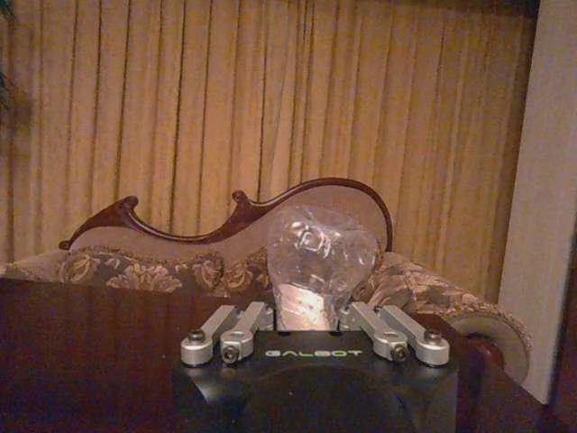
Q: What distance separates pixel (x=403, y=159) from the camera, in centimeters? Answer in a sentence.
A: Pixel (x=403, y=159) lies at roughly 235.7 cm from the camera.
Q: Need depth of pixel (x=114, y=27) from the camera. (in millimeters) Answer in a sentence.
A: The estimated depth of pixel (x=114, y=27) from the camera is 2224 mm.
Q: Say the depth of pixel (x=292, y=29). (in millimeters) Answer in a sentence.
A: In this image, the depth of pixel (x=292, y=29) is roughly 2267 mm.
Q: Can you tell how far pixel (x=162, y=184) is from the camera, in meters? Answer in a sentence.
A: From the viewpoint of this photo, pixel (x=162, y=184) is 2.331 m away.
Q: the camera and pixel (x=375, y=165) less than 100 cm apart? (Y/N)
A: N
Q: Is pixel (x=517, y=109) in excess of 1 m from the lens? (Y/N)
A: Y
